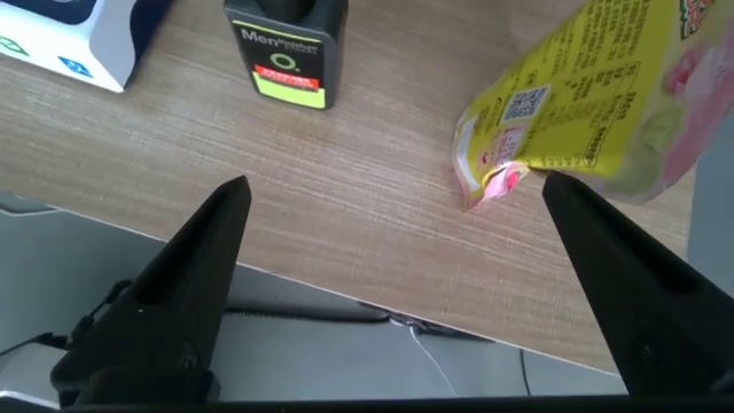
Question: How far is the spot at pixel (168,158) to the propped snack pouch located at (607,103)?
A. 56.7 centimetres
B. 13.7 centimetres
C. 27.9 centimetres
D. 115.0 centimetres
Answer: C.

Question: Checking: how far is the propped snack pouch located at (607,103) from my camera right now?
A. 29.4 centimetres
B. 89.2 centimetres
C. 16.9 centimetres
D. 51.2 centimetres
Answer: C.

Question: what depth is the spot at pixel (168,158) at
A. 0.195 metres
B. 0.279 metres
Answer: B.

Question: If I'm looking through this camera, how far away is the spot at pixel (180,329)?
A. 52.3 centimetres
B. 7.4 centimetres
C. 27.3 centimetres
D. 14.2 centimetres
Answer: B.

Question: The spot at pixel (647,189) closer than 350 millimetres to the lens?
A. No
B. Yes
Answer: B.

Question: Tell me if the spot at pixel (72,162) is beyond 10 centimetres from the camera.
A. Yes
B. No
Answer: A.

